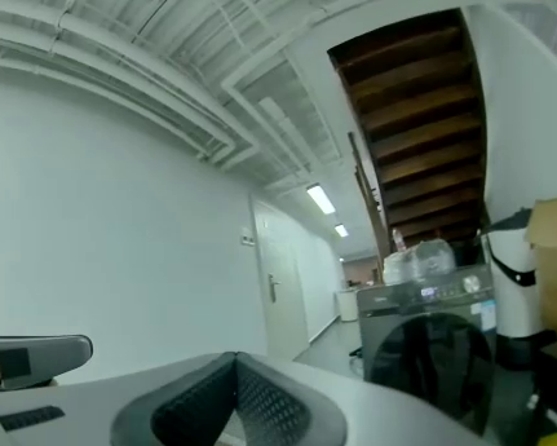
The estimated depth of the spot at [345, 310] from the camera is 159 in.
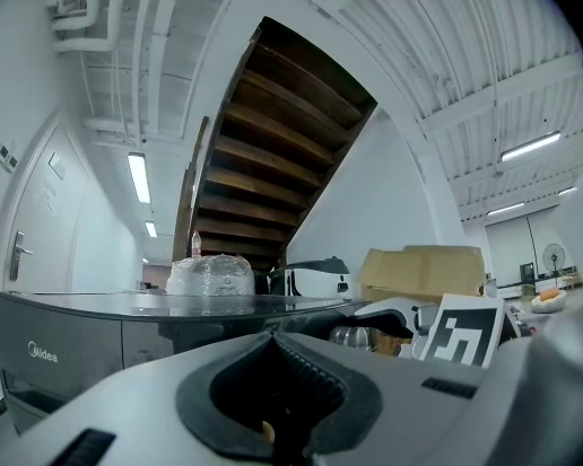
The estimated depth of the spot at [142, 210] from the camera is 109 in.
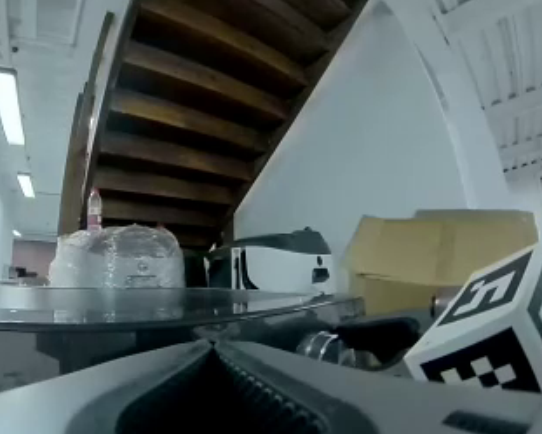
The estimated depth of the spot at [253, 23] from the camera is 51 in.
